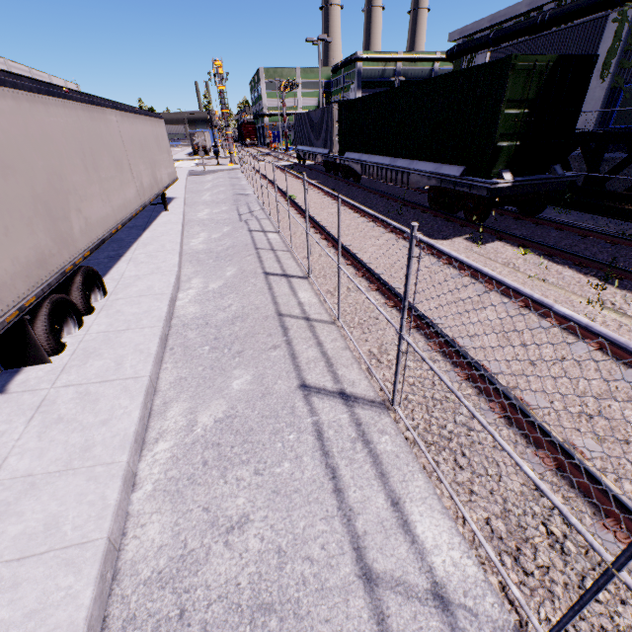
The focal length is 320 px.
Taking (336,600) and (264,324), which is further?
(264,324)

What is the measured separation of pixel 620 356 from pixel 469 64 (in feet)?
125

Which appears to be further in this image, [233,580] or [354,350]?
[354,350]

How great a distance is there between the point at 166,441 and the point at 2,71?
5764mm

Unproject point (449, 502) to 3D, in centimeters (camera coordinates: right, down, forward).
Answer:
(119, 165, 280)

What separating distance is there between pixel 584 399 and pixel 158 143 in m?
15.9

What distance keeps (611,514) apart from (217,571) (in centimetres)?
314

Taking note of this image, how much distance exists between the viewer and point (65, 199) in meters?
5.61

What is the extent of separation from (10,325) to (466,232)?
1021 centimetres

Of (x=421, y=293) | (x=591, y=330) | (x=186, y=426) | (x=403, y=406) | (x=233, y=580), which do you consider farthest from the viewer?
(x=421, y=293)

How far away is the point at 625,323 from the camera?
5.13 meters

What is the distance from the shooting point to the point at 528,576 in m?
2.30

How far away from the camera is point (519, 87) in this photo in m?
7.63

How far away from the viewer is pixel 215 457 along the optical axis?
336 centimetres

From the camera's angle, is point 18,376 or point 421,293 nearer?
point 18,376

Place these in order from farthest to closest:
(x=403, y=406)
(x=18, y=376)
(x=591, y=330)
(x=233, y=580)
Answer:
(x=18, y=376) > (x=403, y=406) > (x=233, y=580) > (x=591, y=330)

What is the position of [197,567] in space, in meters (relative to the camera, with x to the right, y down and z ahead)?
(-0.95, 2.02, 2.54)

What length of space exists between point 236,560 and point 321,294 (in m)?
4.64

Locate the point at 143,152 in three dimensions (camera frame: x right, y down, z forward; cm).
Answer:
(-593, -563, 1088)

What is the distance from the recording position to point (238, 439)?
3.54m

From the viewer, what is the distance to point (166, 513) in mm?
3025

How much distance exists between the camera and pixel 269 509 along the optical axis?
287cm

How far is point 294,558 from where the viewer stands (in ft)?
8.29
